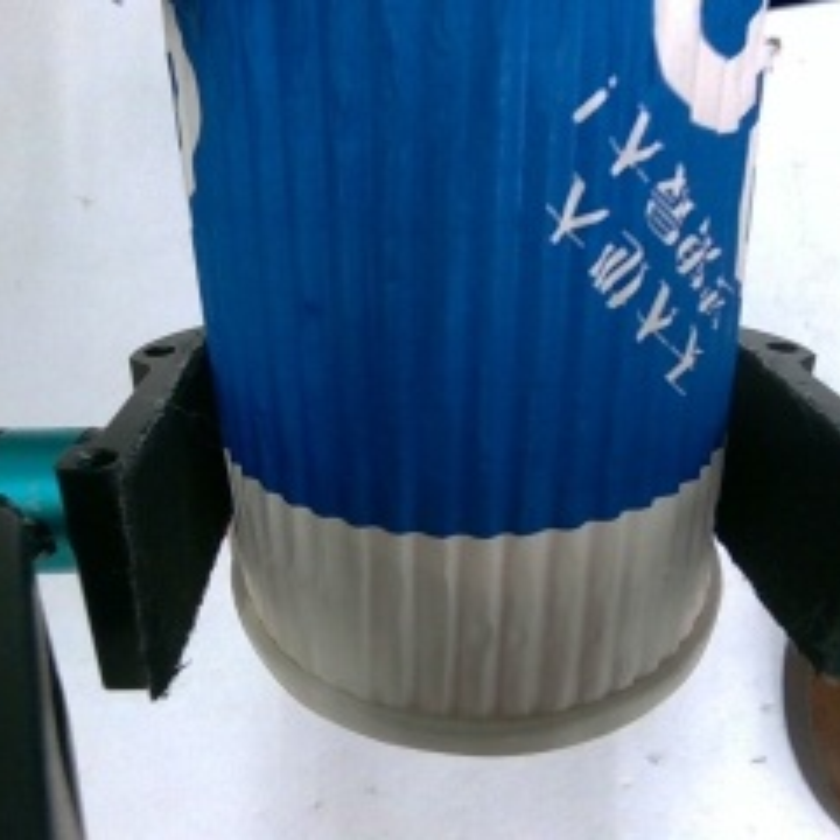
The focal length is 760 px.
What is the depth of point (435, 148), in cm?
6.6
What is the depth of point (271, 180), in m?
0.072
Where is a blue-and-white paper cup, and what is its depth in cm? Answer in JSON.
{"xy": [470, 159], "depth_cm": 6.6}
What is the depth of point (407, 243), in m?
0.070
